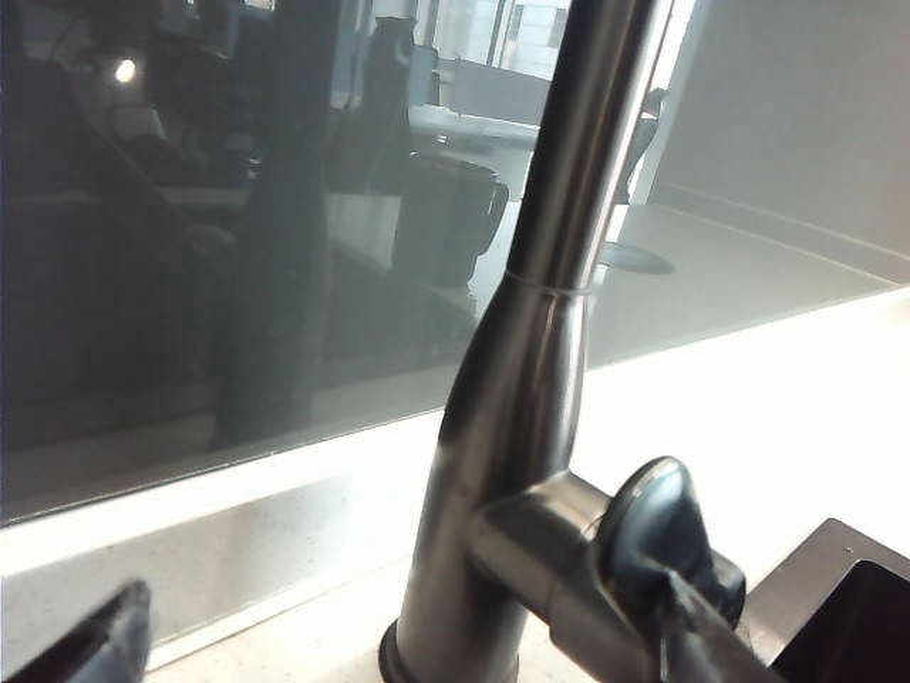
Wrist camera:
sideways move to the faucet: Right 3.3 cm
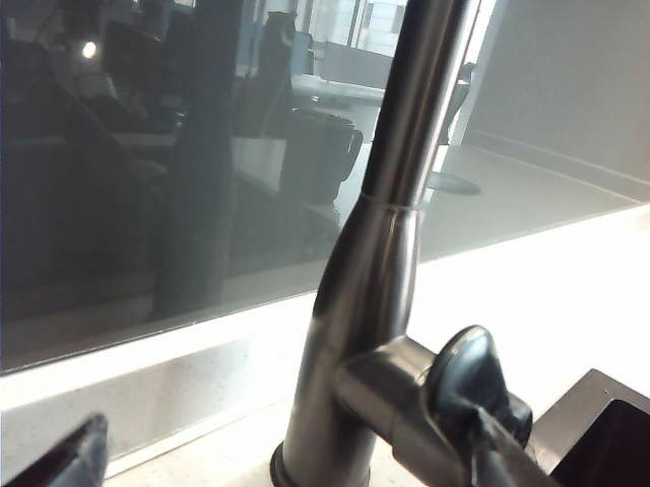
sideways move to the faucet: Right 3.3 cm
